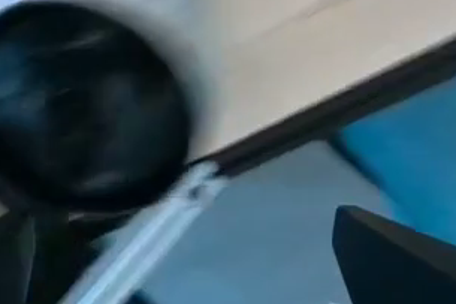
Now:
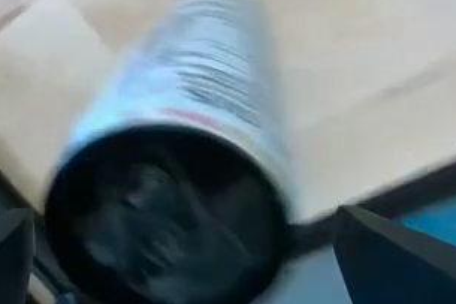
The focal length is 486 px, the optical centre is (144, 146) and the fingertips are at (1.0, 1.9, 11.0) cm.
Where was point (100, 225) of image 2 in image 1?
[13, 112]
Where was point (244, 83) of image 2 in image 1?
out of view
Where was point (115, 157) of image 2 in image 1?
[19, 38]
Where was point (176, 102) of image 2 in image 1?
out of view
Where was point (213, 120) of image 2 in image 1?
out of view
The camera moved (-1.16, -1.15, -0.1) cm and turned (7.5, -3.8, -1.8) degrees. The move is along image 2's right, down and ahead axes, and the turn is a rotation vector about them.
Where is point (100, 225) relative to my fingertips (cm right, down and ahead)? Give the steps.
Match in image 1: (13, 112)
Lens distortion: small
Corrected for the turn = (13, 112) rotated by (-7.5, 3.8, 1.8) degrees = (47, 172)
Parallax in x = 47 − 100 = -53 px
Pixels from centre = 47 − 144 = -97 px
Depth = (focal length × move right − pixels from centre × move ahead) / parallax = (486 × (-1.16) − (-97) × (-0.1)) / (-53) = (-563.76 − 9.7) / (-53) = -573.46 / (-53) = 10.8 cm
Right of the camera = (x − centre x) × depth / focal length = (100 − 144) × 10.8 / 486 = -1.0 cm
Down from the camera = (y − centre y) × depth / focal length = (225 − 146) × 10.8 / 486 = 1.8 cm
From the fingertips = (right, down, depth) − fingertips = (-1.0, 1.8, 10.8) − (1.0, 1.9, 11.0) = (-2.0, -0.1, -0.2) cm
Between the fingers? yes
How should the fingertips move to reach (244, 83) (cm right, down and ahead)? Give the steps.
Match in image 1: out of view, so can't triangulate
Estimated depth ≈ 11.7 cm
Right of the camera = (x − centre x) × depth / focal length = (244 − 144) × 11.7 / 486 = 2.4 cm
Down from the camera = (y − centre y) × depth / focal length = (83 − 146) × 11.7 / 486 = -1.5 cm
From the fingertips = (right, down, depth) − fingertips = (2.4, -1.5, 11.7) − (1.0, 1.9, 11.0) = (1.4, -3.4, 0.7) cm
Between the fingers? no
